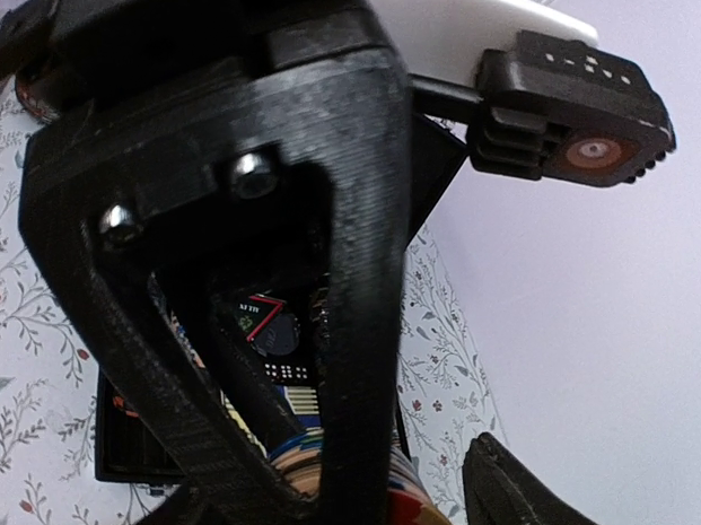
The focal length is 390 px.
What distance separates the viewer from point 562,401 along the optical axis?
472 millimetres

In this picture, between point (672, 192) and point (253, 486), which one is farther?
point (672, 192)

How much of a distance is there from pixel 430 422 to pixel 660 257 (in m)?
0.375

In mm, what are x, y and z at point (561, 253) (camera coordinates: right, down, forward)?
(312, -13, 511)

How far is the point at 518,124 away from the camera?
0.072 meters

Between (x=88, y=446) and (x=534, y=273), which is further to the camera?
(x=534, y=273)

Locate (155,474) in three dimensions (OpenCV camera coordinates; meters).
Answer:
(-0.135, 0.147, 0.215)

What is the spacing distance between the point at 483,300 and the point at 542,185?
210 mm

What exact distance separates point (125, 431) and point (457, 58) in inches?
11.63

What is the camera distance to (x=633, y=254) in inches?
16.69

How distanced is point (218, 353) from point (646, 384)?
20.95 inches

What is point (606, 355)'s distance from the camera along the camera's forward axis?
43.5 cm

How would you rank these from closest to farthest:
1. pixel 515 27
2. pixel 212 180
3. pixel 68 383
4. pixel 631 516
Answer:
pixel 212 180, pixel 515 27, pixel 68 383, pixel 631 516

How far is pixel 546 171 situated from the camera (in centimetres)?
8.9

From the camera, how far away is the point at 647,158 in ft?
0.253

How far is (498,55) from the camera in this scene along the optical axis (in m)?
0.068

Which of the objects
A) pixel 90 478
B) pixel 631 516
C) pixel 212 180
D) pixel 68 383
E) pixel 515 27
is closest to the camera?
pixel 212 180

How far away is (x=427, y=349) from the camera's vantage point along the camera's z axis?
523mm

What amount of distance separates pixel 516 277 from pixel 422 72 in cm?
55.0

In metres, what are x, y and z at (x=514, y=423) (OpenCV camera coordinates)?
(0.253, 0.250, 0.524)

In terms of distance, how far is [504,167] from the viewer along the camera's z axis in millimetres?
87

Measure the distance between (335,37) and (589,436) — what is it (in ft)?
1.894

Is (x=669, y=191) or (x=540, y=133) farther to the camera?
(x=669, y=191)
